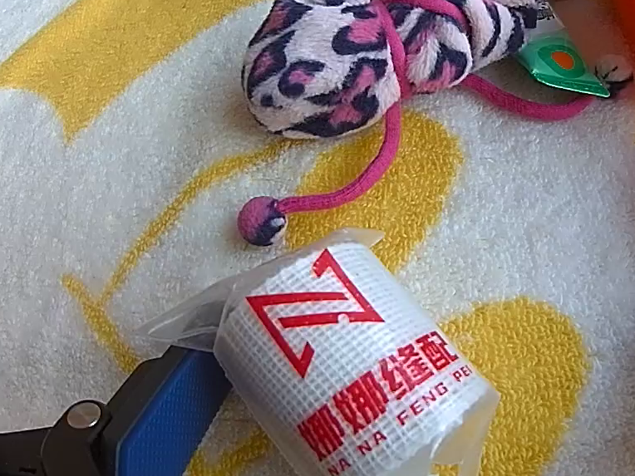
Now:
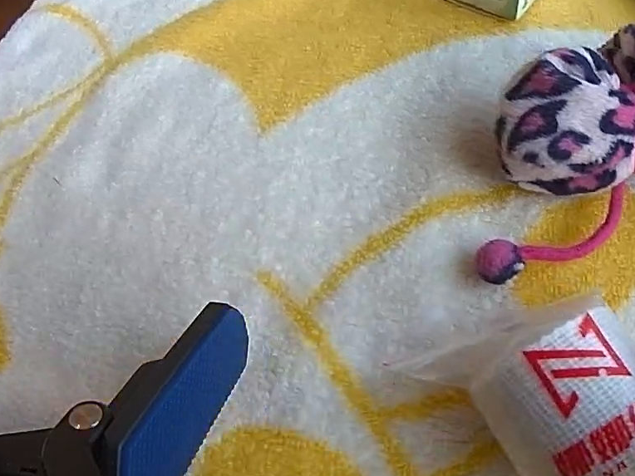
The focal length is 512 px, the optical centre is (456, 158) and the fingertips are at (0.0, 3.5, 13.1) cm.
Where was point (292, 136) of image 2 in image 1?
[91, 139]
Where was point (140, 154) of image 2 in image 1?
out of view
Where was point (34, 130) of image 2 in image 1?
out of view
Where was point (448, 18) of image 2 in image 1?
out of view
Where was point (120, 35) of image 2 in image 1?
out of view
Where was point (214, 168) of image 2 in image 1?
[31, 186]
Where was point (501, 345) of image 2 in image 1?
[228, 295]
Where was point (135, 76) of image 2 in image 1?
out of view
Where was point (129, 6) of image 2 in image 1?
out of view
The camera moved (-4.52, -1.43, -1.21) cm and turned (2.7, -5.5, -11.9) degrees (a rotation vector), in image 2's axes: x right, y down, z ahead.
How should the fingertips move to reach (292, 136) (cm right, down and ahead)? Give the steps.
In image 1: (91, 139)
Lens distortion: too large to triangulate
Depth by eye ≈ 14.6 cm
Right of the camera ≈ -4.9 cm
Down from the camera ≈ -0.6 cm
From the fingertips = (right, down, depth) − fingertips = (-4.9, -0.6, 14.6) − (0.0, 3.5, 13.1) = (-4.9, -4.1, 1.5) cm
Between the fingers? no
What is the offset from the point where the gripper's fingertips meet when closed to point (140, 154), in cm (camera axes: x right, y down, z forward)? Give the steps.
In image 1: out of view, so can't triangulate
Depth by eye ≈ 13.9 cm
Right of the camera ≈ -10.0 cm
Down from the camera ≈ -0.1 cm
From the fingertips = (right, down, depth) − fingertips = (-10.0, -0.1, 13.9) − (0.0, 3.5, 13.1) = (-10.0, -3.6, 0.8) cm
Between the fingers? no
